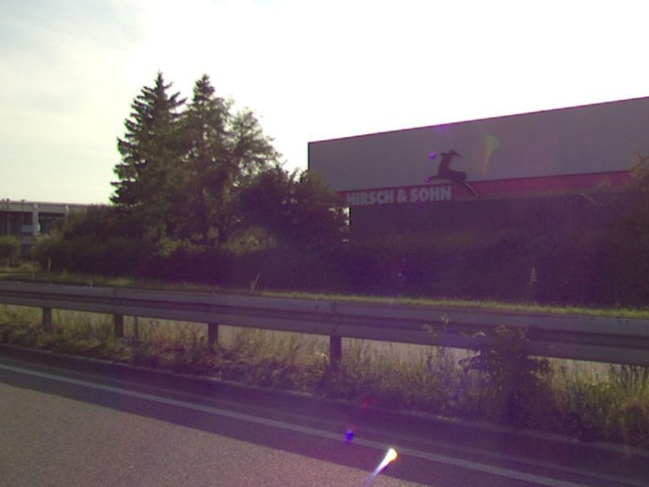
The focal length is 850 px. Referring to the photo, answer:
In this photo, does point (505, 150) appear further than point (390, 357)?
Yes

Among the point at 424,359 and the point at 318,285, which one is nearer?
the point at 424,359

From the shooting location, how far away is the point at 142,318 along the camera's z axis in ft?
33.6

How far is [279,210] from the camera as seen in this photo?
145 ft

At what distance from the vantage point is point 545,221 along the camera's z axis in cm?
4350

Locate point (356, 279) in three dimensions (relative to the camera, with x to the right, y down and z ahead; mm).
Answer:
(1580, 1649, 39901)

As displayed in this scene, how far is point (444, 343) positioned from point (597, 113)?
37269 mm

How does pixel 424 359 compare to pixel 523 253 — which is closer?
pixel 424 359

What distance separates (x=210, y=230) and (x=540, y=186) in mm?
19747

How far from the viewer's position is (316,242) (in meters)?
45.3

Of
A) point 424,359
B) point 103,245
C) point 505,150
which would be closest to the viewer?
point 424,359

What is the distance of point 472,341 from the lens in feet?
21.9

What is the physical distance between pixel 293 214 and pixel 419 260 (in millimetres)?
8506

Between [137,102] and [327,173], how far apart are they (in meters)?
22.9

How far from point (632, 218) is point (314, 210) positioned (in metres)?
17.5

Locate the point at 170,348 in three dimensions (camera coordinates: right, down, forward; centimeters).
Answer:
(-174, 117, 992)

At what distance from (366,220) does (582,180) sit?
1547 centimetres

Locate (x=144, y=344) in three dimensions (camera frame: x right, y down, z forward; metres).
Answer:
(-2.05, 1.14, 10.05)

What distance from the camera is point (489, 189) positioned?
152ft

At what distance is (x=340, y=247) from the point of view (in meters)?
43.6

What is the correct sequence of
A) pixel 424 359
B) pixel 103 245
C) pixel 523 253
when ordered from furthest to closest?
pixel 103 245 → pixel 523 253 → pixel 424 359

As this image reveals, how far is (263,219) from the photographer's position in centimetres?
4374

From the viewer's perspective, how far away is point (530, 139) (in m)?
44.1
